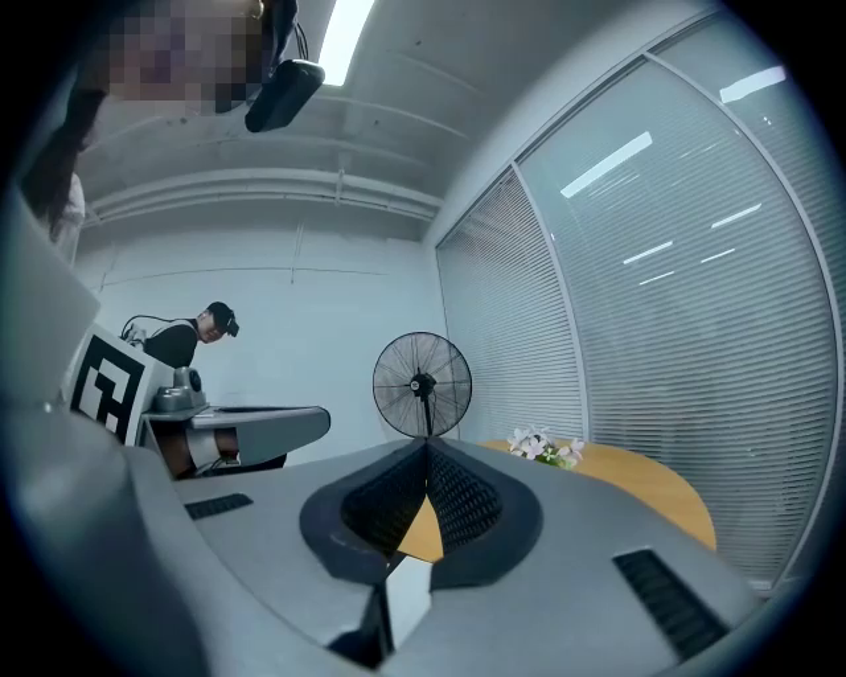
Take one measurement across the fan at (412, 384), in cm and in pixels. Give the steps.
True size ~ 71.8 cm
Opposite edges: (373, 384), (471, 384)
Apparent size = 471 - 373 = 98 px
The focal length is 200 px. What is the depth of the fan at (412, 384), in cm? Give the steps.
Distance = focal length * true size / apparent size = 200 * 71.8 / 98 = 146.5 cm
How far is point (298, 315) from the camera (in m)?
1.530
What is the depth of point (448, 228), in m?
1.696
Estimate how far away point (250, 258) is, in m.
1.449
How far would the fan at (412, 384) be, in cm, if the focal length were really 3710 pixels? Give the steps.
Distance = focal length * true size / apparent size = 3710 * 71.8 / 98 = 2718.1 cm
